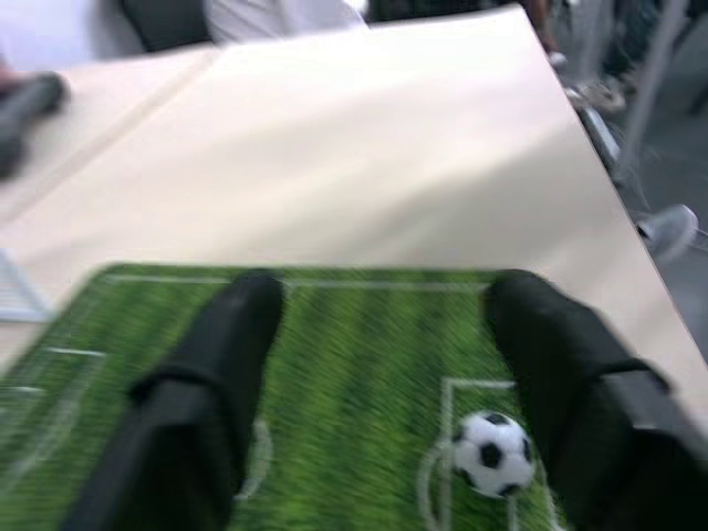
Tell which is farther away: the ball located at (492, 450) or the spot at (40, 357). spot at (40, 357)
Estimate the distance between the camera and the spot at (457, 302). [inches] 7.9
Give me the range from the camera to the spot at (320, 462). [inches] 5.9
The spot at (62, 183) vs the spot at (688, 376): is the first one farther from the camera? Yes
